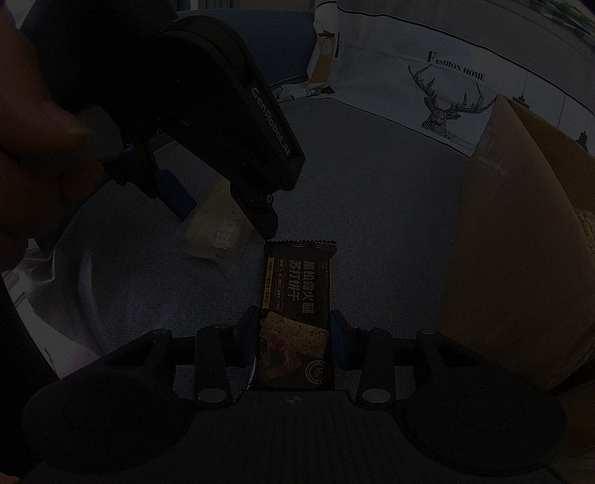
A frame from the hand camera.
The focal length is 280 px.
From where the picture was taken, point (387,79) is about 0.463 m away.
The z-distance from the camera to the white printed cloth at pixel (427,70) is 0.426 m.
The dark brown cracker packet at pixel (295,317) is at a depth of 0.128 m.
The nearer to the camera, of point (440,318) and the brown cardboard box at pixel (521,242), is the brown cardboard box at pixel (521,242).
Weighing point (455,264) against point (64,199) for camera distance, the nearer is point (64,199).
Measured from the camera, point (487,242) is 0.145 m away.
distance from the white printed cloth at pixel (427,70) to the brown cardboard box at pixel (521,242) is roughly 0.511 m
